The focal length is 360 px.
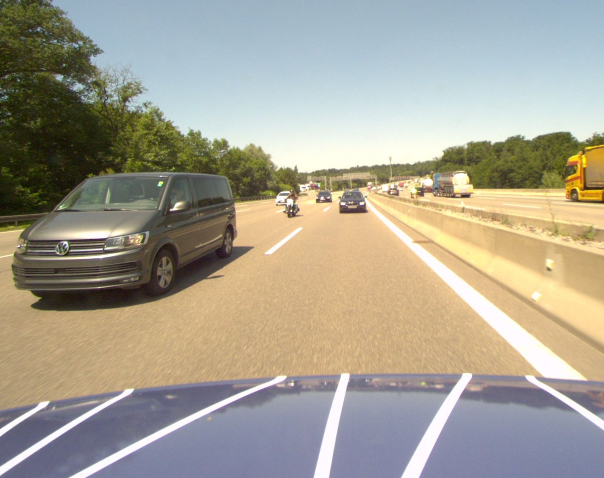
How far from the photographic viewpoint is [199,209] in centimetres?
726

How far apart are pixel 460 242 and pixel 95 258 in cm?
656

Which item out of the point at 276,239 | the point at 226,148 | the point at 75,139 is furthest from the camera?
the point at 226,148

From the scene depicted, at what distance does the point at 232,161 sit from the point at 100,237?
70149mm

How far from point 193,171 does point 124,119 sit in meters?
12.4

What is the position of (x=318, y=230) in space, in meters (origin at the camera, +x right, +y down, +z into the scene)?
(0.76, -0.40, 14.87)

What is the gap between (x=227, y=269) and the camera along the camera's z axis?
8.20 metres

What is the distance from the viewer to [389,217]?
756 inches

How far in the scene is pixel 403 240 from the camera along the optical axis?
11.0m

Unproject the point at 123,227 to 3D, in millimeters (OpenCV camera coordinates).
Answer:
(-2558, -206, 5658)

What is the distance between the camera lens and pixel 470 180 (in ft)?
136

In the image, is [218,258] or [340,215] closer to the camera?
[218,258]

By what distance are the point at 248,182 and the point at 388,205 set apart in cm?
5968

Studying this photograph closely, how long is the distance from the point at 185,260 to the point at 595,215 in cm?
1852

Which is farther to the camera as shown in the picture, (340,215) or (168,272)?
(340,215)

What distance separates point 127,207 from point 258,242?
16.3 feet

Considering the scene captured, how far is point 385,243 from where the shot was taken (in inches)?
414

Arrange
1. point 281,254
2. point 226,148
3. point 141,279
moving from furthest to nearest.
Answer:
point 226,148
point 281,254
point 141,279

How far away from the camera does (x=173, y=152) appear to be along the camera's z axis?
4959 centimetres

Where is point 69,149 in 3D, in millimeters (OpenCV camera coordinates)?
(-27357, -10888, 45796)

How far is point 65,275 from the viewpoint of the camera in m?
5.29

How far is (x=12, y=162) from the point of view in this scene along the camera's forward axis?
122ft
